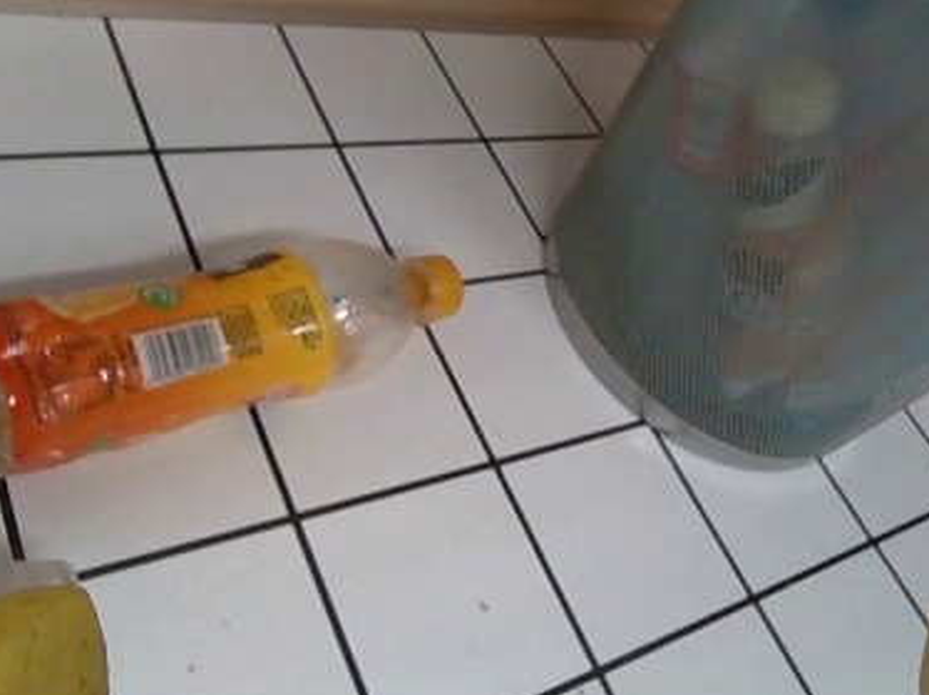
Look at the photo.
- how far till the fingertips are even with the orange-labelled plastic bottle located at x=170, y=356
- 9.1 in
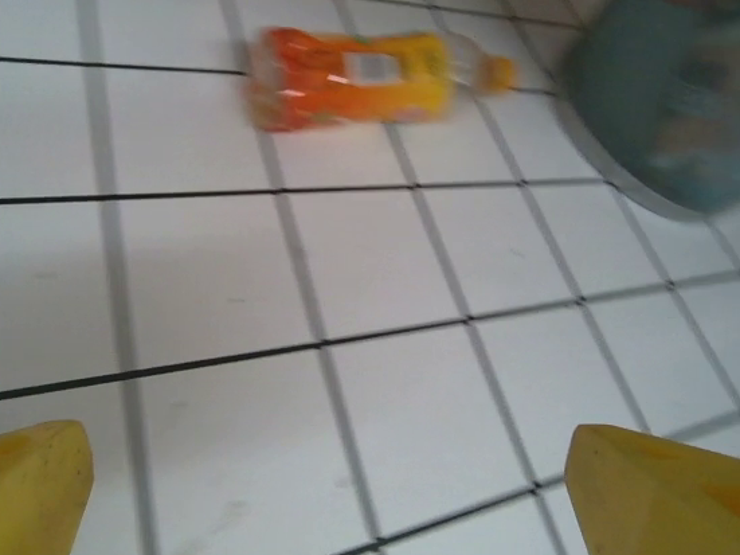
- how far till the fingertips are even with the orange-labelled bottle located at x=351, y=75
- 10.5 in
